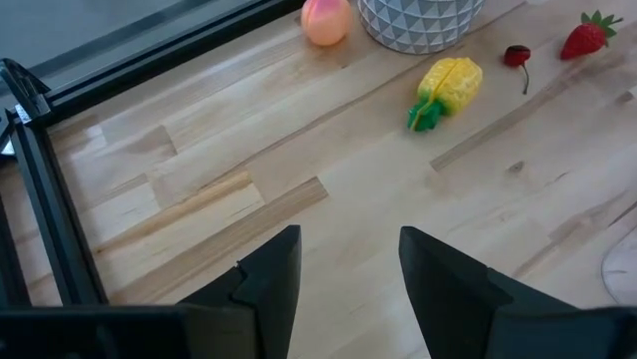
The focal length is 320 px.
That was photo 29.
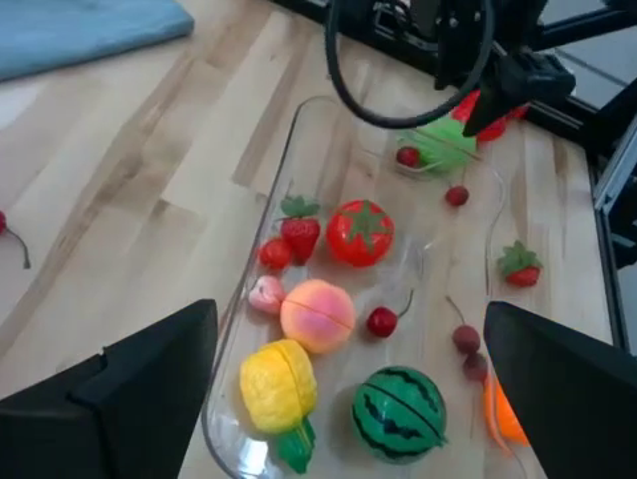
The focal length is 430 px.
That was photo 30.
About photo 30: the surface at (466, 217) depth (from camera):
45.0cm
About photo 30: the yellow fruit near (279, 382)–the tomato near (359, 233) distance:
13.2cm
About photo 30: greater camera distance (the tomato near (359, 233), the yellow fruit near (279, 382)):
the tomato
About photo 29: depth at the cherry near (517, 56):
32.6cm
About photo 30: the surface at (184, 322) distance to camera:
8.9cm
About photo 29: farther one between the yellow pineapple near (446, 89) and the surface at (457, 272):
the yellow pineapple near (446, 89)
